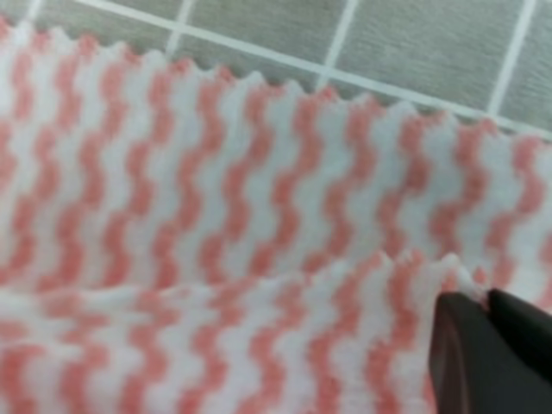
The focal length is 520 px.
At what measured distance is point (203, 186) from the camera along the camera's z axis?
0.155m

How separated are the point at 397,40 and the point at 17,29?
11.8 cm

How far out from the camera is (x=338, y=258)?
149 millimetres

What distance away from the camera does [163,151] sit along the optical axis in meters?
0.157

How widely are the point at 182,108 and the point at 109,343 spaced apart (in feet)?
0.235

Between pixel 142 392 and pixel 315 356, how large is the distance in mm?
48

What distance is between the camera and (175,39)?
0.531ft

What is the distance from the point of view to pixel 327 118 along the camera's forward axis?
15.2 centimetres

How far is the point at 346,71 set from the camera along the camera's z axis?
154mm

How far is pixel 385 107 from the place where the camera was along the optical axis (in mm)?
151

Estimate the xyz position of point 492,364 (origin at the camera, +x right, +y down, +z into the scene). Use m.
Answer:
(0.035, 0.022, 0.082)

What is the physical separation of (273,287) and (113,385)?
0.051 metres

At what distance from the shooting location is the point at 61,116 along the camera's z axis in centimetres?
16.2

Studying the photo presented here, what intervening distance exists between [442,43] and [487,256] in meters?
0.062

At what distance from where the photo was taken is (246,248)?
152 mm

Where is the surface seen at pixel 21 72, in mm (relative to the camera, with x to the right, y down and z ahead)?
(-76, -47, 165)

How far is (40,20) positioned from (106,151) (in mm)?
49

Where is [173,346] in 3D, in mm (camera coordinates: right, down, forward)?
(-26, 35, 147)
